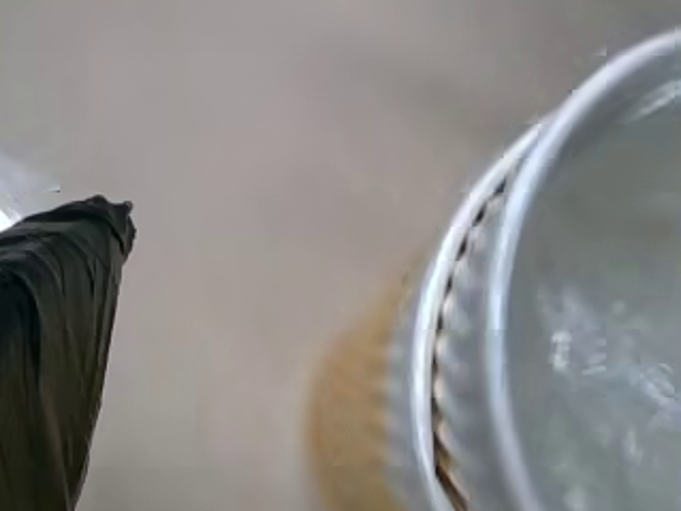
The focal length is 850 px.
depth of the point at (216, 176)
17.6 cm
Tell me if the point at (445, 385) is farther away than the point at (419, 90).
no
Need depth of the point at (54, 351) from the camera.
7.6 cm
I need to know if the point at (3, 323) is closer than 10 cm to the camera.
yes
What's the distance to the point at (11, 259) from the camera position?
7.5 cm
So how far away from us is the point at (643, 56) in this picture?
10.0 cm
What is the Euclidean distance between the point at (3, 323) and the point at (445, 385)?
5.6 cm
